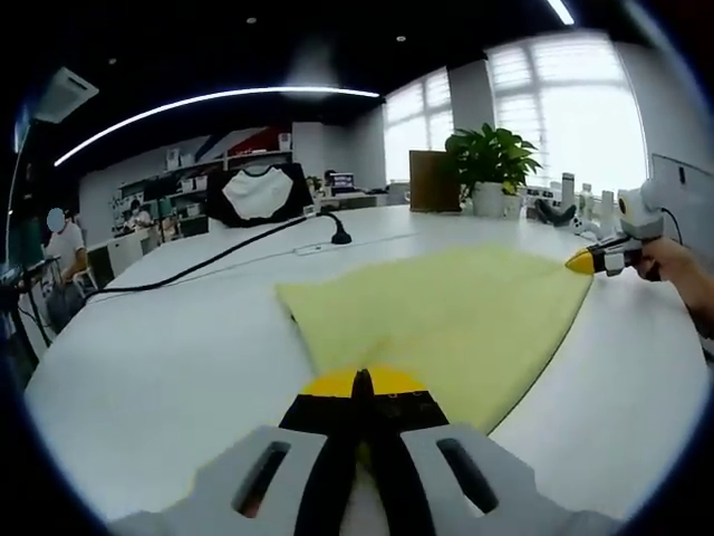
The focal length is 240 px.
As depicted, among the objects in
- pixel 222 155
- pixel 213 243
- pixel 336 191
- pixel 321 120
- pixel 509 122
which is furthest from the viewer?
pixel 321 120

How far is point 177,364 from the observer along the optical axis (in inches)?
4.65

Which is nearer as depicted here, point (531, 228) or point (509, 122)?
point (531, 228)

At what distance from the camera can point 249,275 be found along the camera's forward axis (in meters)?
0.29

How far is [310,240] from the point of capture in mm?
468

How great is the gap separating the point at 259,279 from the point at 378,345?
0.648 feet

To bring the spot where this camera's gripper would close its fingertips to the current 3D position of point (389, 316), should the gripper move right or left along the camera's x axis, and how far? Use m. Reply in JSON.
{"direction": "right", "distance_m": 0.022}

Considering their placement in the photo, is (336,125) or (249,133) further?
(336,125)

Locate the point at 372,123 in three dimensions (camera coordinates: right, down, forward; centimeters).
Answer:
(13.5, -288.7, 417.1)

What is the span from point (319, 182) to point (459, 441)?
3.33 metres

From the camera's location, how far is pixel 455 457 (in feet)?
0.16

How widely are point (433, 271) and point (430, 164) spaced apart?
2.414 ft

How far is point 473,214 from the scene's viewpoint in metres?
0.82

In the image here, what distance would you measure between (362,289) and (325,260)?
0.422 ft

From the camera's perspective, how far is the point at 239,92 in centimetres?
239.7

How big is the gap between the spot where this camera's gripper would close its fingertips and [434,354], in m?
0.05

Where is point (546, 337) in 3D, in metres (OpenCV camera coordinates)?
(0.138, 0.055, 0.133)

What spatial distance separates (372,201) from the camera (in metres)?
3.21

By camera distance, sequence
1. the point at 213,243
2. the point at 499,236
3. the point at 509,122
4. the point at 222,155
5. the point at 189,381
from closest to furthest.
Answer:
the point at 189,381, the point at 499,236, the point at 213,243, the point at 509,122, the point at 222,155

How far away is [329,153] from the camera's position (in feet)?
16.15

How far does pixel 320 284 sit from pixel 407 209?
843mm

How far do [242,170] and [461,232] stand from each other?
94.7 cm

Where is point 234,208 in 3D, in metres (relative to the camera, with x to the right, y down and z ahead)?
(-0.533, -0.231, 0.832)

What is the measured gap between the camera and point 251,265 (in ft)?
1.10

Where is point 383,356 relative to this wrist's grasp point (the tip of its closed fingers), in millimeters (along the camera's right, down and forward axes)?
(14, 6, 12)

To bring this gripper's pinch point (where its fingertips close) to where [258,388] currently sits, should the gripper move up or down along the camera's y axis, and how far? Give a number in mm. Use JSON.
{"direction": "down", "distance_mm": 21}
